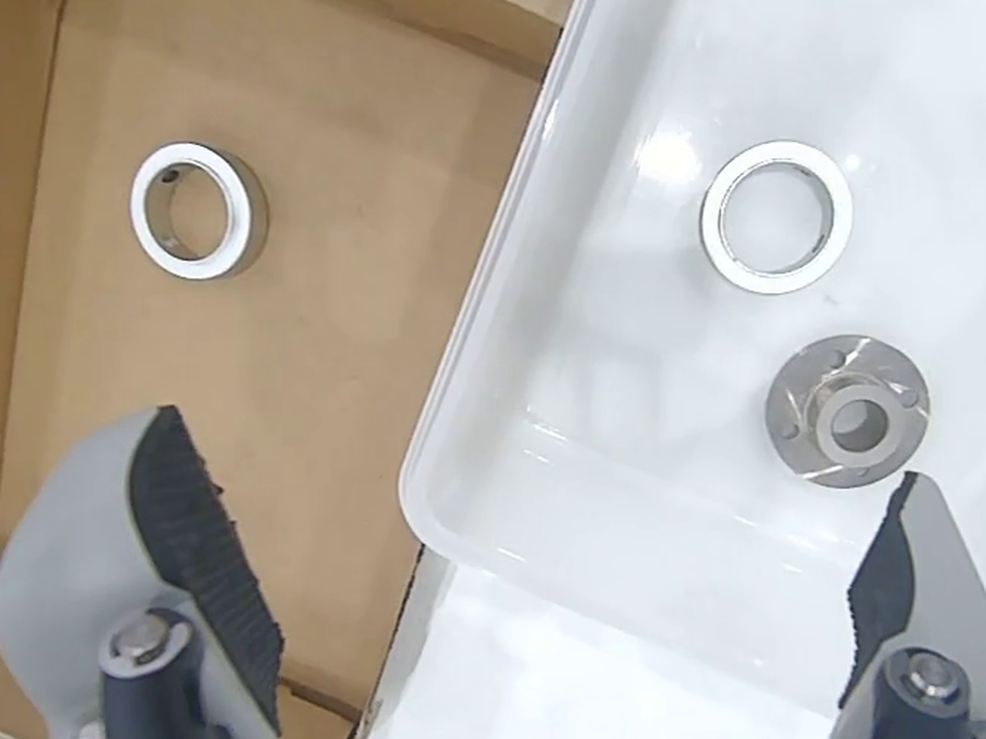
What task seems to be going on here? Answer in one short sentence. A gripper seems to be picking up or sorting metal parts between a cardboard box and a white bin.
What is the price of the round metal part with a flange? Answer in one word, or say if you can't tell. Unknown
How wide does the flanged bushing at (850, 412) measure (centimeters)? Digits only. 5.5
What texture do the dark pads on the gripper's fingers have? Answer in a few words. Ridged, with small serrations
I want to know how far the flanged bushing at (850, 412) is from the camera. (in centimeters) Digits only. 24.1
